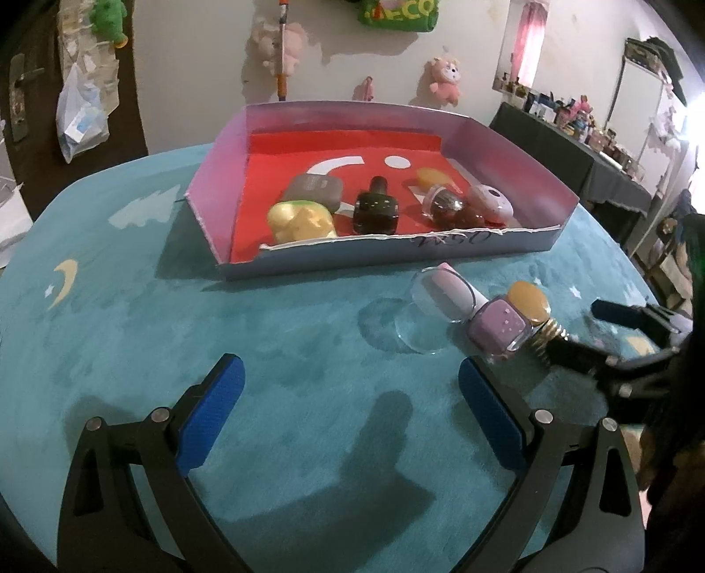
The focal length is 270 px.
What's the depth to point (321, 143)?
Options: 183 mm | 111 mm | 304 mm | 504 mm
304 mm

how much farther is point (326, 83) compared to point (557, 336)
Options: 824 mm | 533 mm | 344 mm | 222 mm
824 mm

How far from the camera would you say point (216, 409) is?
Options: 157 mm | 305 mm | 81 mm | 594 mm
81 mm

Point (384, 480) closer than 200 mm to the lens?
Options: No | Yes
Yes

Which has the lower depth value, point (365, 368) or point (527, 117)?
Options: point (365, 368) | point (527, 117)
point (365, 368)

